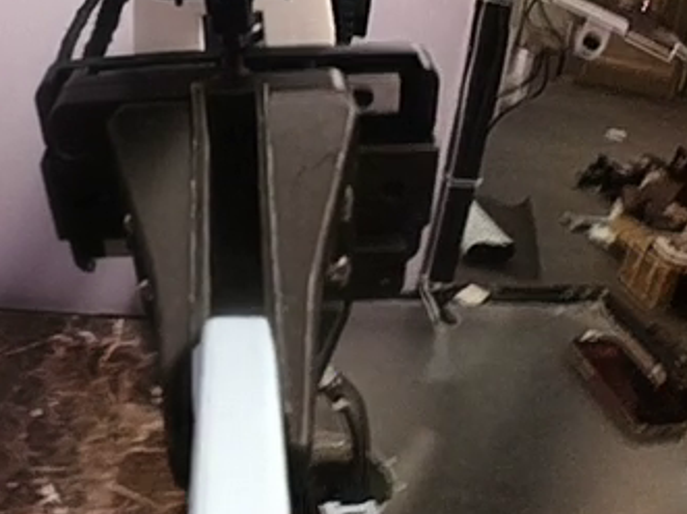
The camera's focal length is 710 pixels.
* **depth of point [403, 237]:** 7.6 inches
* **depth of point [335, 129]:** 5.9 inches
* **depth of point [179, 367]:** 4.7 inches
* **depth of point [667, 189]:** 142.5 inches
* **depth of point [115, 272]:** 29.4 inches
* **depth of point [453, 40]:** 28.6 inches
